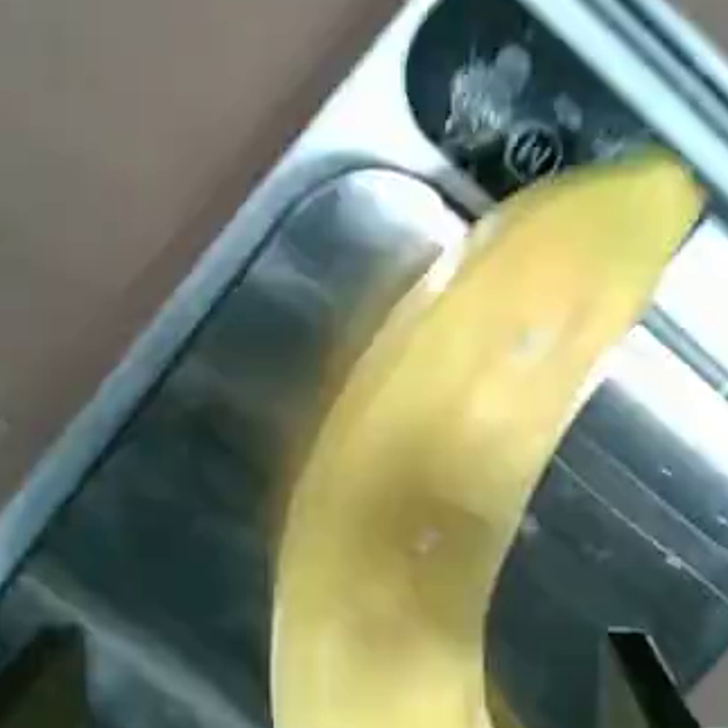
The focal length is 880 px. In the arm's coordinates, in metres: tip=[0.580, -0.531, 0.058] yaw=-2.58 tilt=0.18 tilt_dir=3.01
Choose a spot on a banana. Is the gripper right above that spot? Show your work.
Banana: at (426, 552)
Where the gripper would land: (347, 632)
Gap right in the picture ≈ 0.015 m
Gap up in the picture ≈ 0.014 m
Picture right, in the arm's axes = (cos(yaw), sin(yaw)) = (cos(-2.58), sin(-2.58)) = (-0.846, -0.533)
Picture up, in the arm's axes = (-sin(yaw), cos(yaw)) = (0.533, -0.846)
Move = gap right × picture right + gap up × picture up = 0.015 × (-0.846, -0.533) + 0.014 × (0.533, -0.846) = (-0.005, -0.020) m
New position = tip + move = (0.580, -0.531) + (-0.005, -0.020) = (0.575, -0.551) m
Length of the move = √((-0.005)² + (-0.020)²) = 0.021 m
Lined up (within 0.02 m)? 0.021 ≥ 0.02, so no
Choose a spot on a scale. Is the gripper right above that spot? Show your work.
Scale: at (175, 482)
Where the gripper would land: (347, 632)
Gap right in the picture ≈ -0.032 m
Gap up in the picture ≈ 0.018 m
Picture right, in the arm's axes = (cos(yaw), sin(yaw)) = (cos(-2.58), sin(-2.58)) = (-0.846, -0.533)
Picture up, in the arm's axes = (-sin(yaw), cos(yaw)) = (0.533, -0.846)
Move = gap right × picture right + gap up × picture up = -0.032 × (-0.846, -0.533) + 0.018 × (0.533, -0.846) = (0.037, 0.002) m
New position = tip + move = (0.580, -0.531) + (0.037, 0.002) = (0.617, -0.529) m
Length of the move = √(0.037² + 0.002²) = 0.037 m
Lined up (within 0.02 m)? 0.037 ≥ 0.02, so no
